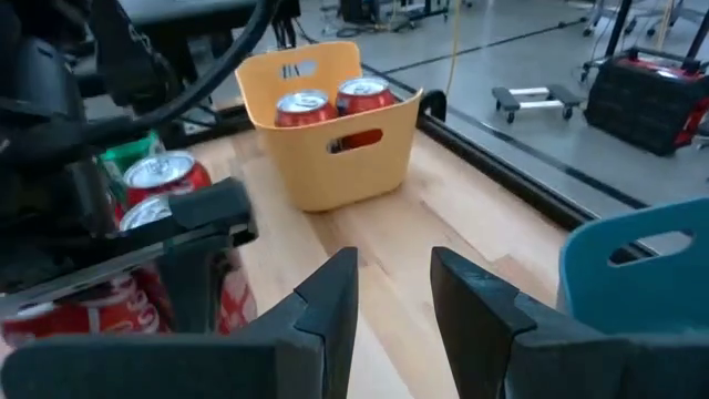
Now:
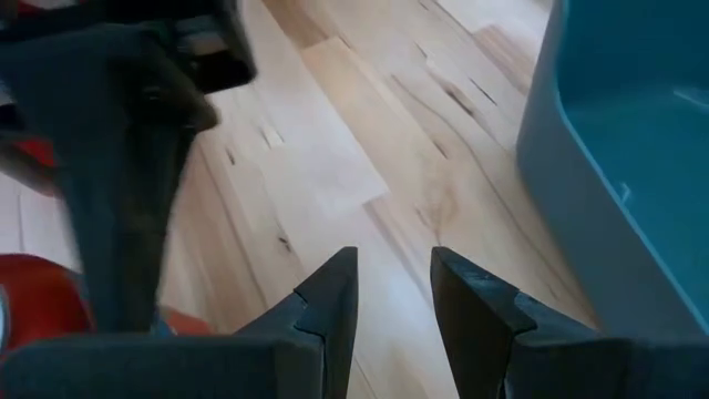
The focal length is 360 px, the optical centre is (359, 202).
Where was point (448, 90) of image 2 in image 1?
hidden
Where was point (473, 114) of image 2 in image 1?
hidden
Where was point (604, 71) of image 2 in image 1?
[614, 314]
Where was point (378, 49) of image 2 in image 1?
[411, 275]
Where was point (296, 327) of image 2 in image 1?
on the gripper
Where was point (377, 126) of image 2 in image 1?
[414, 354]
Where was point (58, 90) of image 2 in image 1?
moved
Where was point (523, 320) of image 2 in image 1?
on the gripper
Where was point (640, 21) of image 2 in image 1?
[634, 281]
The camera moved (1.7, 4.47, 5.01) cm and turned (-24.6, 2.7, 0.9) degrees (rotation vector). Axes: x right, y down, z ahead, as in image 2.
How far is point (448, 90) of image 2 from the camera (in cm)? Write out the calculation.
Match in image 1: hidden, so can't triangulate
Estimated depth ~ 26.8 cm
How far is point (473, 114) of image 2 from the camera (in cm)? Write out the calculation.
Match in image 1: hidden, so can't triangulate
Estimated depth ~ 25.7 cm
